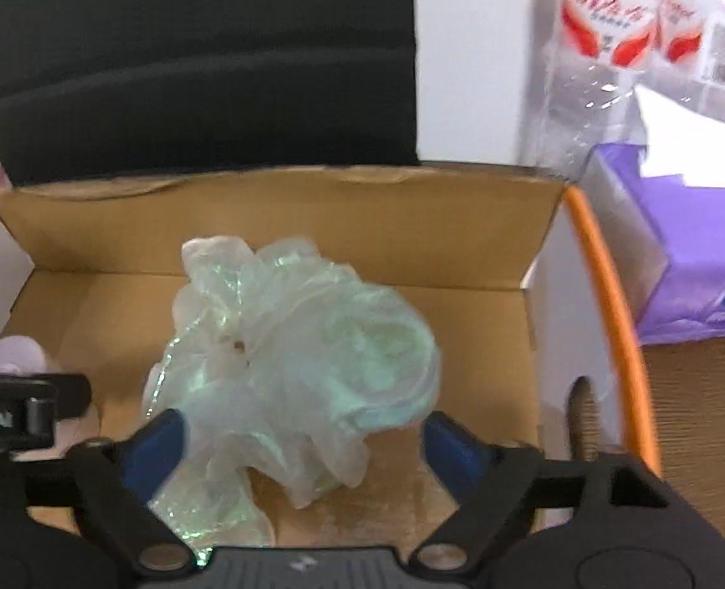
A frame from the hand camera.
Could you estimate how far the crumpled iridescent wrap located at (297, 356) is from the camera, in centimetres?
16.2
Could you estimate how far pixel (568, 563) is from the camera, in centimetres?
5.2
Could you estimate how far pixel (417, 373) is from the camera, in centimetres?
15.9
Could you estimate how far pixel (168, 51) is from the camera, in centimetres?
17.4
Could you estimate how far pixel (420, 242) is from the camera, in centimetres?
22.3
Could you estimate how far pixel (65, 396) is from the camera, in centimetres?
14.6
